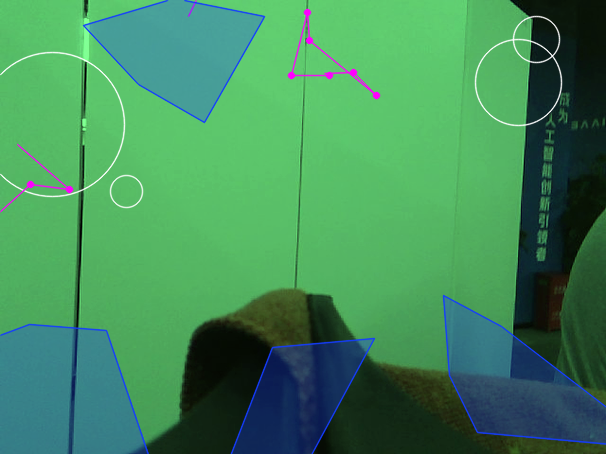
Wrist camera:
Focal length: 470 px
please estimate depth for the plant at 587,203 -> 531.8 cm
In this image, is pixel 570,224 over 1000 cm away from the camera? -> No
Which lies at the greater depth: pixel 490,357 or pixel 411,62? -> Pixel 490,357
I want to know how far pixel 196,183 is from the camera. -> 86.6 cm
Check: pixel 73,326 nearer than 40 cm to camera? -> No
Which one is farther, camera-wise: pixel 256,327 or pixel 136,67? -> Pixel 136,67
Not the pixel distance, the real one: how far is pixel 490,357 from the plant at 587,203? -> 473.1 cm
